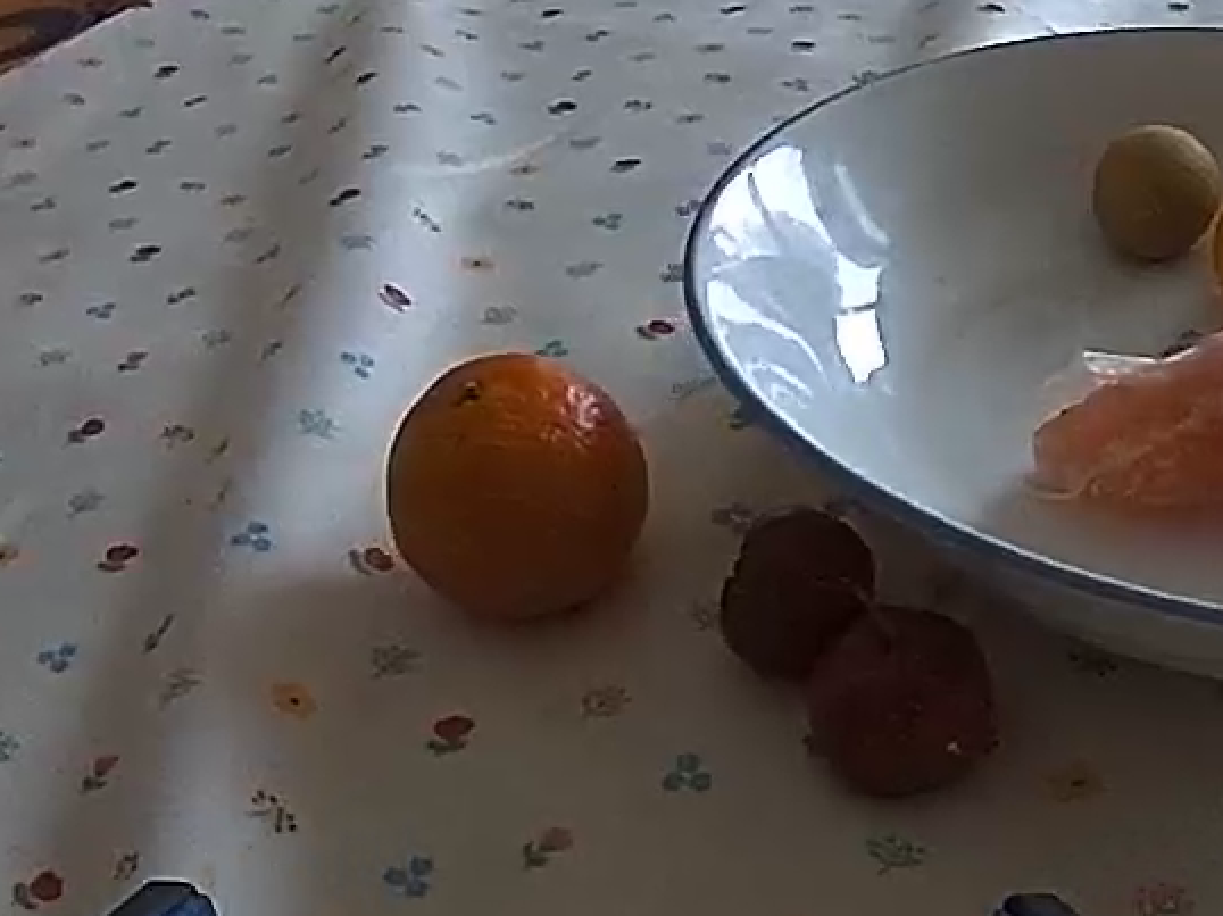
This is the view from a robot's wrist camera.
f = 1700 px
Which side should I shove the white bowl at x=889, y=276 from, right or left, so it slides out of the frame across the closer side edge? left
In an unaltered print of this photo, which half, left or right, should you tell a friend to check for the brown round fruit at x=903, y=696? right
